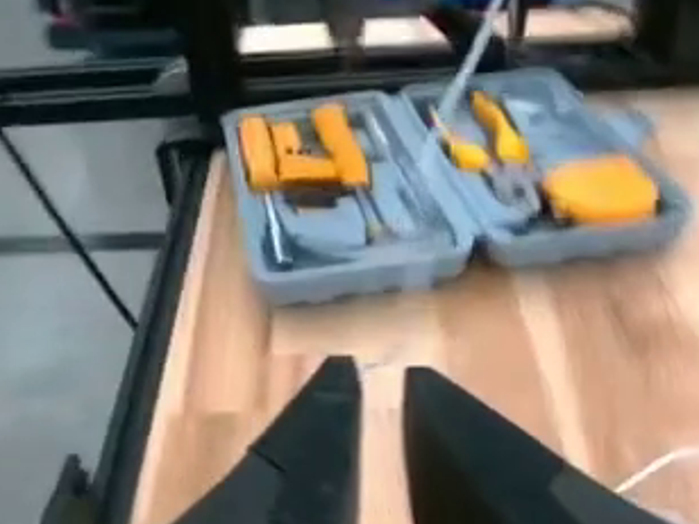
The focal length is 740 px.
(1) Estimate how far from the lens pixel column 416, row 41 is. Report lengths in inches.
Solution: Maybe 24.7 in.
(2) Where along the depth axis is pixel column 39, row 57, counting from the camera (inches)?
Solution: 97.3 in from the camera.
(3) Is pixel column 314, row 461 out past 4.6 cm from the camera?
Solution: yep
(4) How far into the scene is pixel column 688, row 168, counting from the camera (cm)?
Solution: About 49.0 cm from the camera.
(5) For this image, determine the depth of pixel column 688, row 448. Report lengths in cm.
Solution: Looks like 31.8 cm.
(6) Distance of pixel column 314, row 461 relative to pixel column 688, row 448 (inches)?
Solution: About 11.5 in, straight-line.
